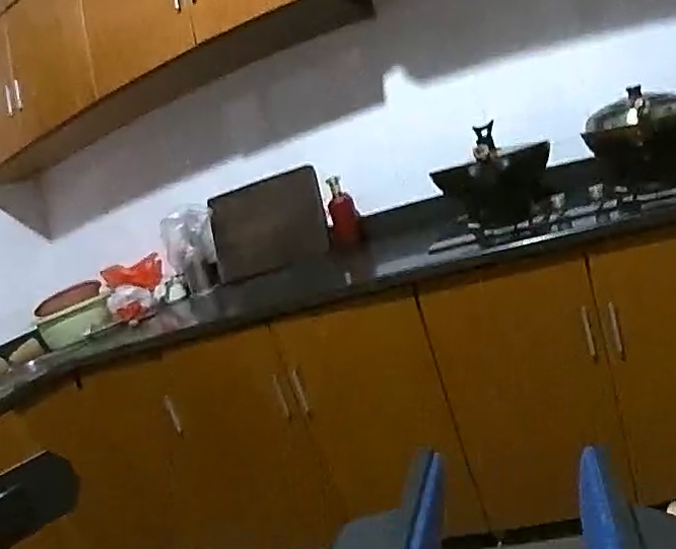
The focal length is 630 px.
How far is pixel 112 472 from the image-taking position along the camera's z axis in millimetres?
1857

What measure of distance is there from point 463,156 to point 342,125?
40.3cm

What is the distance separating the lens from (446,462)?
4.756ft

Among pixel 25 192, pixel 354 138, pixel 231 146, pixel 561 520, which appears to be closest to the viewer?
pixel 561 520

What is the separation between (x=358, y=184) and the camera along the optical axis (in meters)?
1.973

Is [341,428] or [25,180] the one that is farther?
[25,180]

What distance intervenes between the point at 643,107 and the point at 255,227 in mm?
1267

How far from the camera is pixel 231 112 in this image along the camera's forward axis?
210.3cm

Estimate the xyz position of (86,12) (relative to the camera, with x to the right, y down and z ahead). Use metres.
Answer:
(-0.868, -0.830, 1.810)

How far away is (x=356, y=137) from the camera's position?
194.8 cm

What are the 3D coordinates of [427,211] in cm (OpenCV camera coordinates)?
(27.3, -19.3, 190.7)

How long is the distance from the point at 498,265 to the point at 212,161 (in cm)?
123.4

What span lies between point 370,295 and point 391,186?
0.610 m

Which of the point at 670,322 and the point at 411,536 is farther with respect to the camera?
the point at 670,322

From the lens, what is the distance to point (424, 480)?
0.356 feet

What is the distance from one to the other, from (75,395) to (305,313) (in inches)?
34.82

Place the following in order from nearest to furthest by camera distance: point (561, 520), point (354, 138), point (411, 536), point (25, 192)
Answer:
point (411, 536)
point (561, 520)
point (354, 138)
point (25, 192)

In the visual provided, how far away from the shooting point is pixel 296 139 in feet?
6.656

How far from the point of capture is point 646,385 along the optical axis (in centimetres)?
123.1

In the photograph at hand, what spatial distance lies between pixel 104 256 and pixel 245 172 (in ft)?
2.505

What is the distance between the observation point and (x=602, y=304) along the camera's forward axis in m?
1.230

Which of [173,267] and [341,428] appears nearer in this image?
[341,428]

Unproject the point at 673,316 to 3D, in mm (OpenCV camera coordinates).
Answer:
(697, 85, 1177)
